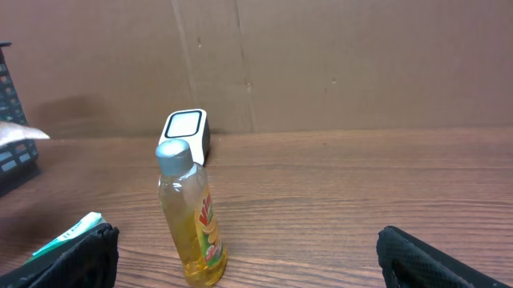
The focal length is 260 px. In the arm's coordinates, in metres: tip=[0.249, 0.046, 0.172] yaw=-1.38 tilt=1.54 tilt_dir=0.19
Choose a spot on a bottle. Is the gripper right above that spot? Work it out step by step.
Bottle: pixel (184, 193)
Going straight down, the gripper lands: below the image
Error right in the image ≈ -0.074 m
Error up in the image ≈ 0.125 m
Image right, in the arm's axes = (cos(yaw), sin(yaw)) = (cos(-1.38), sin(-1.38)) = (0.190, -0.982)
Image up, in the arm's axes = (-sin(yaw), cos(yaw)) = (0.982, 0.190)
Move = error right * image right + error up * image up = -0.074 * (0.190, -0.982) + 0.125 * (0.982, 0.190) = (0.109, 0.096) m
New position = tip + move = (0.249, 0.046) + (0.109, 0.096) = (0.358, 0.142) m
Length of the move = sqrt(0.109^2 + 0.096^2) = 0.145 m
Lined up (within 0.02 m)? 0.145 >= 0.02, so no
